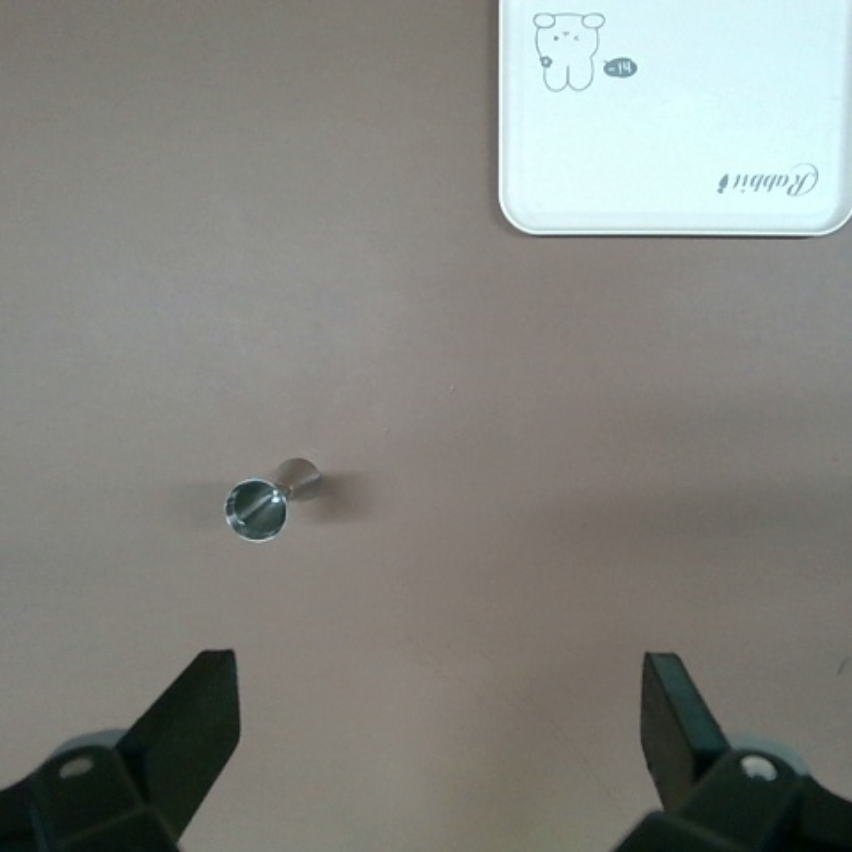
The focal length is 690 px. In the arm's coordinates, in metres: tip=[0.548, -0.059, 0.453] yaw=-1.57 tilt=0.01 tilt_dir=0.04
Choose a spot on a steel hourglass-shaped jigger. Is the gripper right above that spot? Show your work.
Steel hourglass-shaped jigger: pixel (258, 501)
Where the gripper would land: (472, 463)
Gap right in the image ≈ -0.162 m
Gap up in the image ≈ -0.014 m
Image right, in the arm's axes = (cos(yaw), sin(yaw)) = (cos(-1.57), sin(-1.57)) = (0.001, -1.000)
Image up, in the arm's axes = (-sin(yaw), cos(yaw)) = (1.000, 0.001)
Move = gap right × image right + gap up × image up = -0.162 × (0.001, -1.000) + (-0.014) × (1.000, 0.001) = (-0.014, 0.162) m
Goal = tip + move = (0.548, -0.059) + (-0.014, 0.162) = (0.534, 0.103) m
Distance to move = √((-0.014)² + 0.162²) = 0.163 m
Lined up (within 0.02 m)? 0.163 ≥ 0.02, so no
